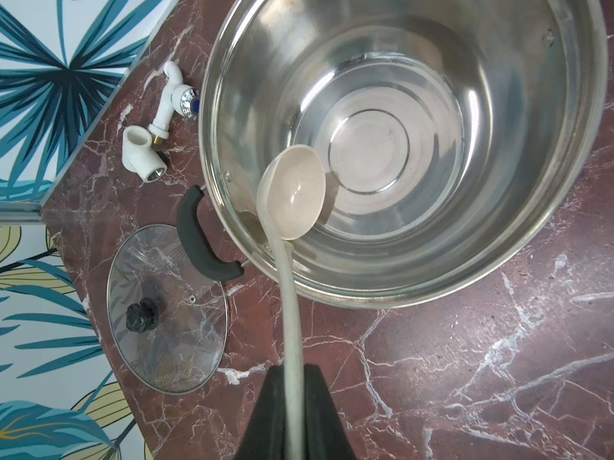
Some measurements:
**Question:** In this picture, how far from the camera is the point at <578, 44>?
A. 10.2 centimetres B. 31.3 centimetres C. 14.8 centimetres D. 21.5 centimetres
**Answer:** C

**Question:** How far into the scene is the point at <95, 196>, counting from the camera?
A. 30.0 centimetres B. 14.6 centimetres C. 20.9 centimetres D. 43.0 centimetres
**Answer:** D

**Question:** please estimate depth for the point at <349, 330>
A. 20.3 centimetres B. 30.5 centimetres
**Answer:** B

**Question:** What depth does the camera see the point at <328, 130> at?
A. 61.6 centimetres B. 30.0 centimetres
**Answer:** B

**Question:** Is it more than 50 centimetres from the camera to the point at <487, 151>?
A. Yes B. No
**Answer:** B

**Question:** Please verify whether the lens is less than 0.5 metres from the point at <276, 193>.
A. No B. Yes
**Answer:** B

